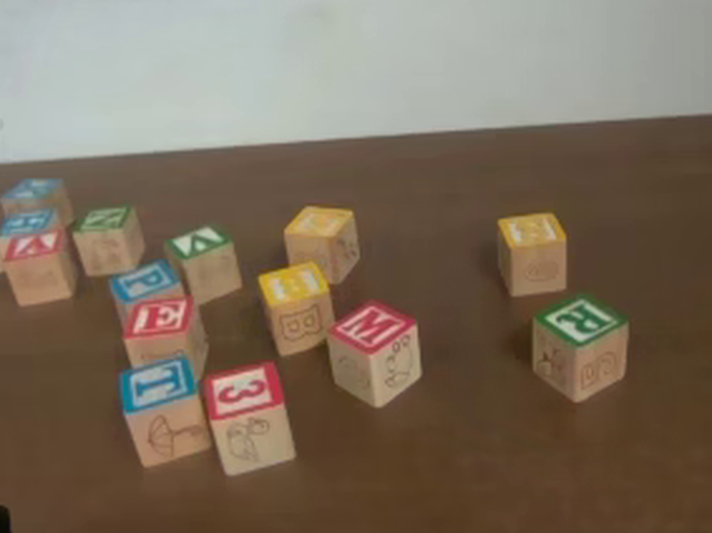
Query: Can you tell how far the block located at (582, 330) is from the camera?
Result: Looks like 34.7 centimetres.
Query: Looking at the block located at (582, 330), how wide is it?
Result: That'd be about 4.0 centimetres.
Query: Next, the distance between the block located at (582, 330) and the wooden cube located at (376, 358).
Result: It's about 8.9 centimetres.
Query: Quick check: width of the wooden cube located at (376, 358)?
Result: 4.6 centimetres
